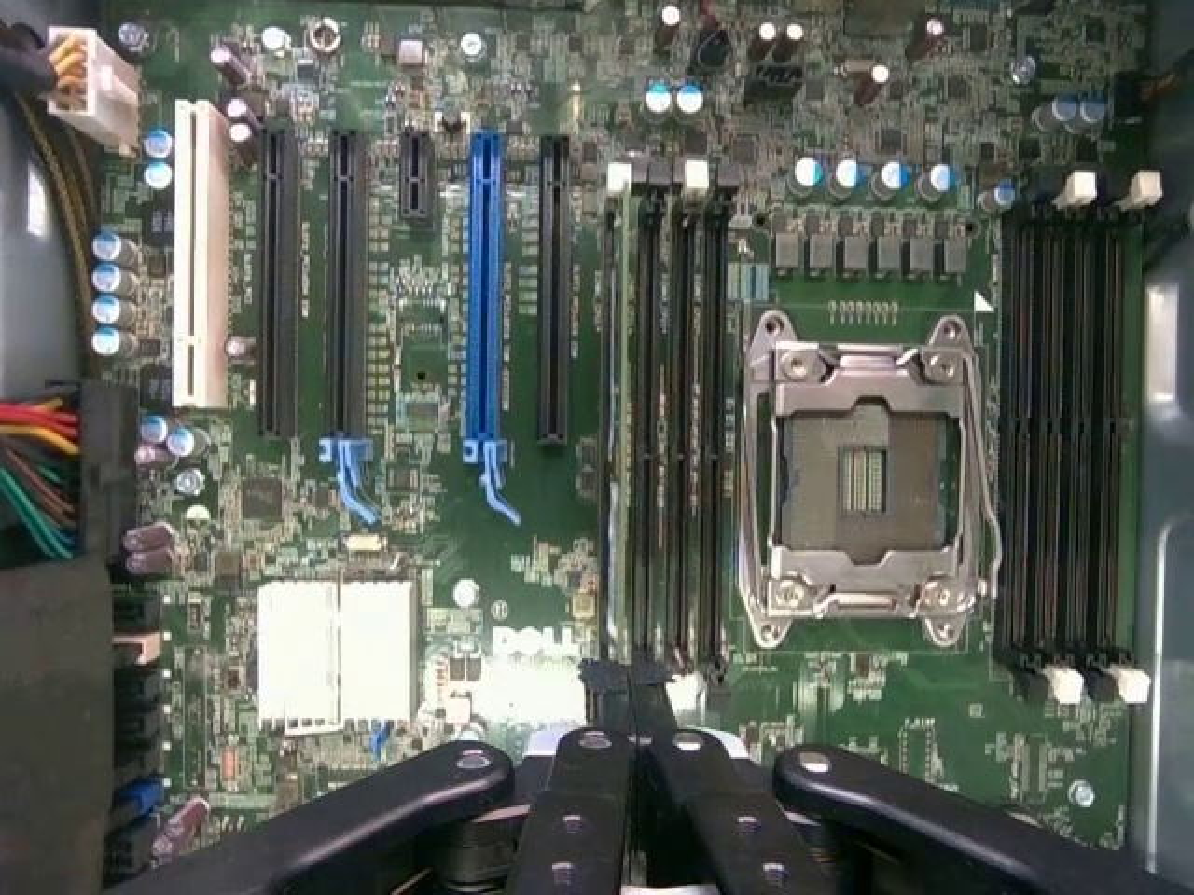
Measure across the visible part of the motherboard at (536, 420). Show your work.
Real size ≈ 30.7 cm
Opposite edges: (142, 418), (1134, 424)
Size in pixels = sqrt((1134 - 142)^2 + (424 - 418)^2) = 992 px
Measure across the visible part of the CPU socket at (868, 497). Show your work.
Real size ≈ 8.4 cm
Opposite edges: (867, 346), (870, 618)
Size in pixels = sqrt((870 - 867)^2 + (618 - 346)^2) = 272 px
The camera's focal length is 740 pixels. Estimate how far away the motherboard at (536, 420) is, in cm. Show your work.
Depth = focal length * real size / size in pixels = 740 * 30.7 / 992 = 22.9 cm
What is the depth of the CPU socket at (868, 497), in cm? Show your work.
Depth = focal length * real size / size in pixels = 740 * 8.4 / 272 = 22.9 cm
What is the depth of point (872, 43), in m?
0.227
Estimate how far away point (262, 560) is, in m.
0.222
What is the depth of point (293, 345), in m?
0.219
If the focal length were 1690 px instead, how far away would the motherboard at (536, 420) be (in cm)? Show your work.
Depth = focal length * real size / size in pixels = 1690 * 30.7 / 992 = 52.3 cm
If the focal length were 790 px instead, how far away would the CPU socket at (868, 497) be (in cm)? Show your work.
Depth = focal length * real size / size in pixels = 790 * 8.4 / 272 = 24.4 cm
